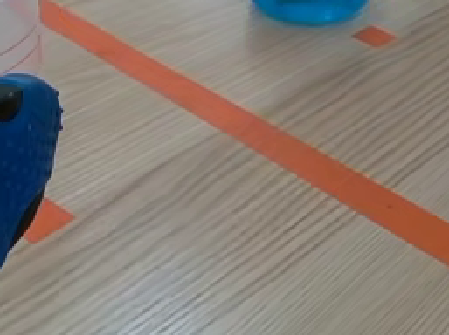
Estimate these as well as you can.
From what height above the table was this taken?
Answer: It's 182 mm up.
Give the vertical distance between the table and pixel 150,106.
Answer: It's 0 mm up.
